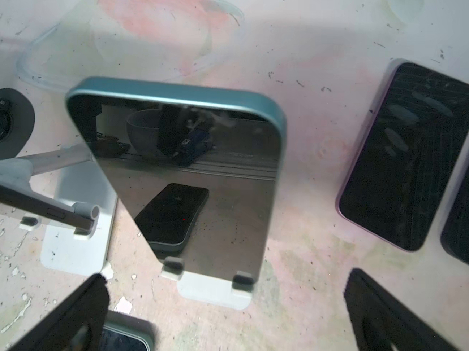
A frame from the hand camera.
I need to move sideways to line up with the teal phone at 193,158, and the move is 9 mm left.
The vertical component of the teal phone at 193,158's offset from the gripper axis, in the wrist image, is 46 mm up.
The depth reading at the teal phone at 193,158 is 82 mm.
